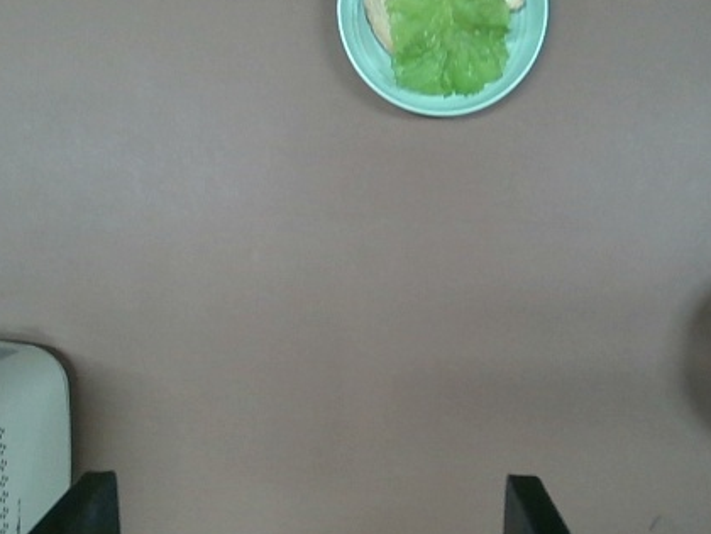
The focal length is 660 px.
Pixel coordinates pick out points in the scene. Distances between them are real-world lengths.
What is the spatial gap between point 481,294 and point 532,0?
28.7cm

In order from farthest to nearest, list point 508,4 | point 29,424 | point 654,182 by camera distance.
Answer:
point 654,182
point 508,4
point 29,424

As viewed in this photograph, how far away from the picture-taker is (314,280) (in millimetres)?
655

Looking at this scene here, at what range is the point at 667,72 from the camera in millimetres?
646

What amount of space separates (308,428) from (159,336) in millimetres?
176

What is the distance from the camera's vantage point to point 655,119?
2.130 feet

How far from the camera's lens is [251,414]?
0.665 m

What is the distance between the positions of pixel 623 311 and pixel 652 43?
266 mm

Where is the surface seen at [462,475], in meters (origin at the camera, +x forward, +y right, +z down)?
(0.673, 0.110, 0.214)

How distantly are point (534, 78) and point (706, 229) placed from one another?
0.231 m

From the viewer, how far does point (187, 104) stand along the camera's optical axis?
64.1 cm

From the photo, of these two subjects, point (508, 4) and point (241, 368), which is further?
point (241, 368)

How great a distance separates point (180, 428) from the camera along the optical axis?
665mm

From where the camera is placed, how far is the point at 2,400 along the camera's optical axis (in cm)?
52.8

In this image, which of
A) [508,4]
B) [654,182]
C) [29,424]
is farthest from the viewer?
[654,182]

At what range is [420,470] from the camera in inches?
26.45

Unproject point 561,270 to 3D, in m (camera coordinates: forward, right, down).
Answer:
(0.659, 0.206, 0.003)

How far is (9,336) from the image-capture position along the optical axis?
655 millimetres

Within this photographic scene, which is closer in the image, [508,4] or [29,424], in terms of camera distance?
[29,424]

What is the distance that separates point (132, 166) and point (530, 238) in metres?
0.401

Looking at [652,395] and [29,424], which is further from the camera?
[652,395]

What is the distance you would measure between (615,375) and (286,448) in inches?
13.50

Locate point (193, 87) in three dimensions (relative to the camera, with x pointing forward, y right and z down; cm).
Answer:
(64.0, -15.8, -17.5)
